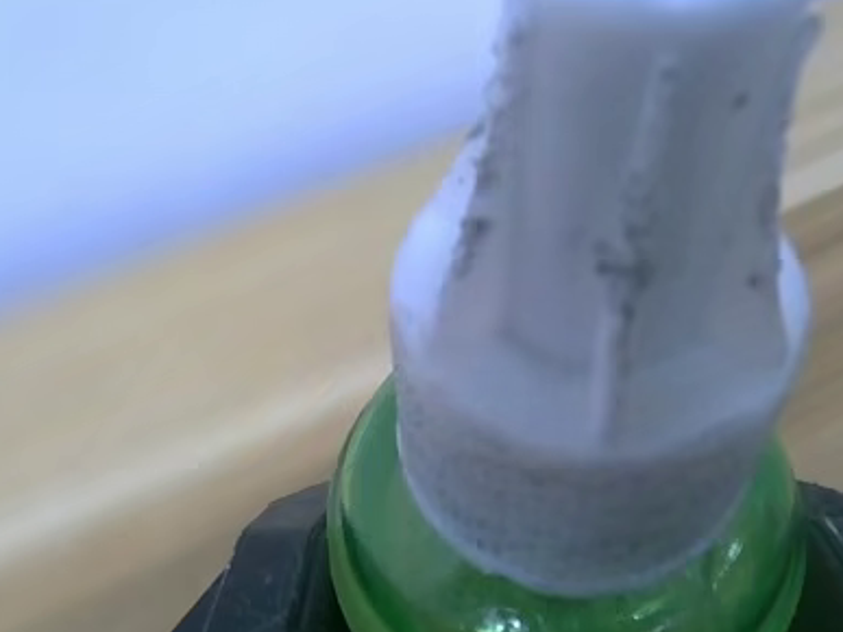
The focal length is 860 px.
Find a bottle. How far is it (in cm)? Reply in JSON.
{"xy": [567, 526], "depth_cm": 5.6}
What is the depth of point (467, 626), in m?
0.064
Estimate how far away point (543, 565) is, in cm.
5.9
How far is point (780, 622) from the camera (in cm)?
7.1
